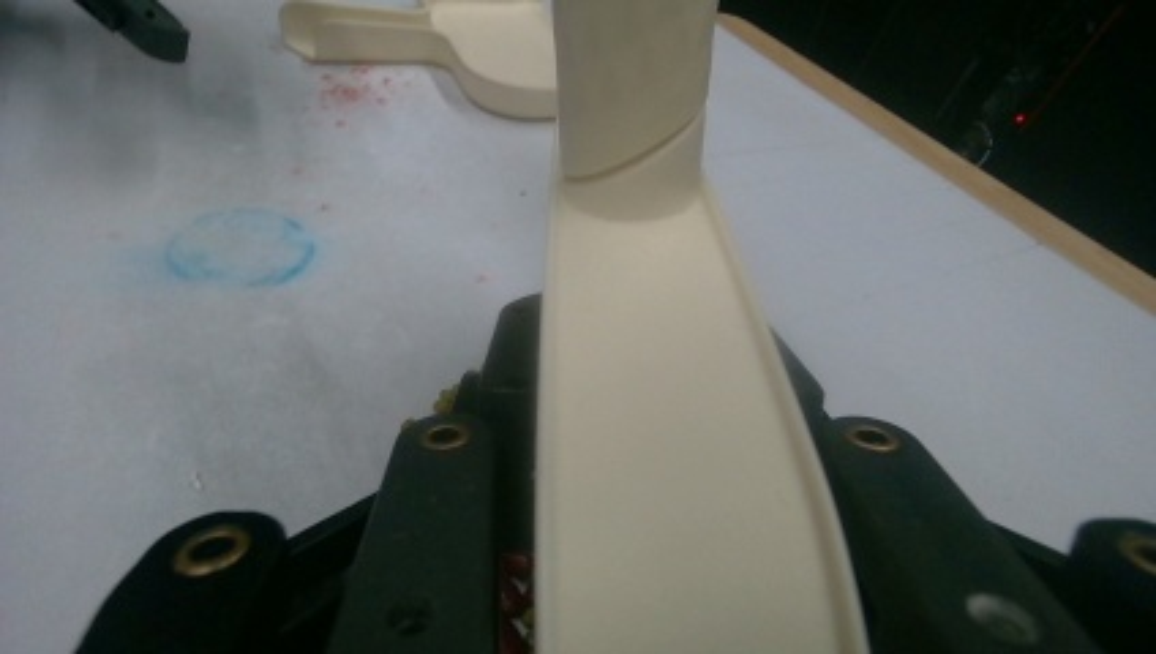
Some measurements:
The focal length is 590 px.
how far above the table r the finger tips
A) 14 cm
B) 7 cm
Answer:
B
